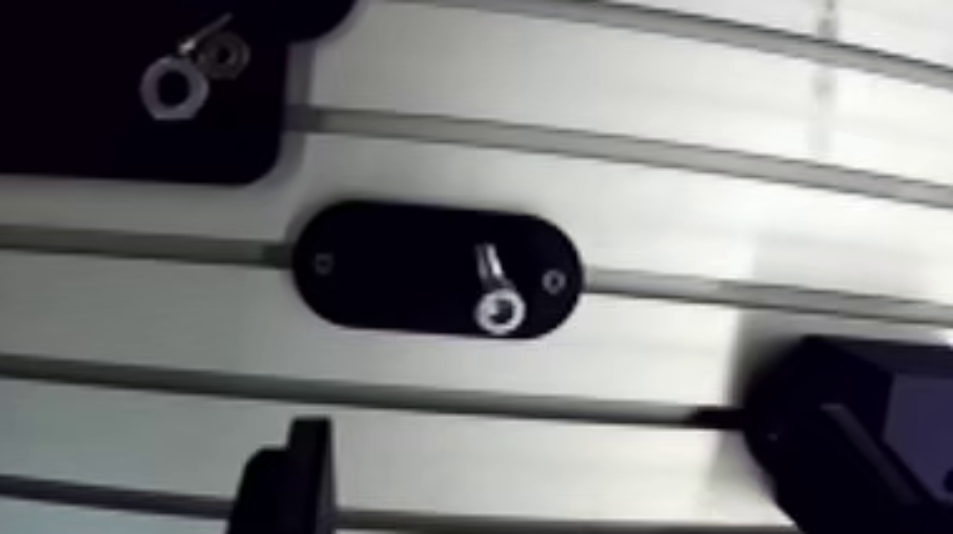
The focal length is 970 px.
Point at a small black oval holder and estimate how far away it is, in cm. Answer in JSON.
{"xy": [435, 269], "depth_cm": 34.0}
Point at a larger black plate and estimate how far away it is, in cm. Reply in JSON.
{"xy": [33, 16], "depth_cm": 32.0}
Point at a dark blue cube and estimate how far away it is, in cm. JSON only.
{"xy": [924, 427], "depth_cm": 29.9}
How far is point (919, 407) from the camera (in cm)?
29.8
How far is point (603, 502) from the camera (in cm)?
37.4
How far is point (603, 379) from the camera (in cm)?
36.5
